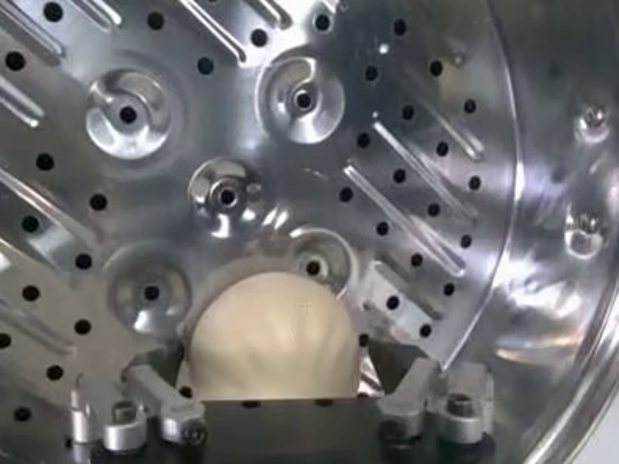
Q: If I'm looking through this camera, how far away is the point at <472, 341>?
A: 25.4 centimeters
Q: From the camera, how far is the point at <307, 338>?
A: 22.1 centimeters
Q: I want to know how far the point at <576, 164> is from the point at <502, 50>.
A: 6.1 centimeters
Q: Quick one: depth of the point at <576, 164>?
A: 22.4 centimeters
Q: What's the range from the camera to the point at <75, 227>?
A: 19.7 centimeters
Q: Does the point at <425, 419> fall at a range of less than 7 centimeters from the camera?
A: nope
